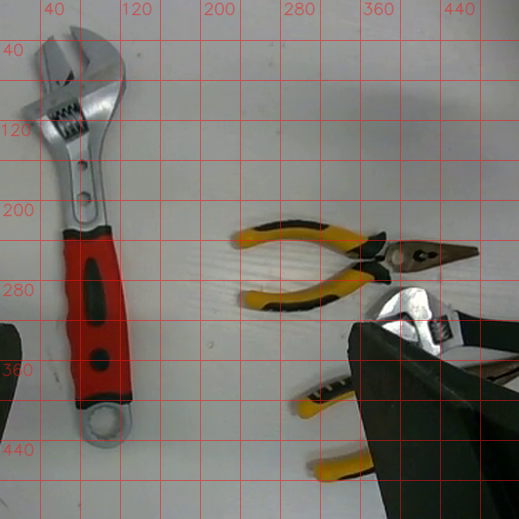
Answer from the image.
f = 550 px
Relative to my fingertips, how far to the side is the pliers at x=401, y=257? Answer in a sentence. Seen from the wrist camera, the pliers at x=401, y=257 is offset from the fingertips by 13.2 cm right.
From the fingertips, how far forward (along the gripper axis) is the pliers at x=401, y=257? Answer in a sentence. Only counting the approach direction, the pliers at x=401, y=257 is forward of the fingertip plane by 14.9 cm.
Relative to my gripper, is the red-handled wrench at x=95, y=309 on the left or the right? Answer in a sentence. With respect to the fingers, the red-handled wrench at x=95, y=309 is located on the left.
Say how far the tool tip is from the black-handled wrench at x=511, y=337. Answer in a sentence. The straight-line distance between the gripper tips and the black-handled wrench at x=511, y=337 is 30.1 cm.
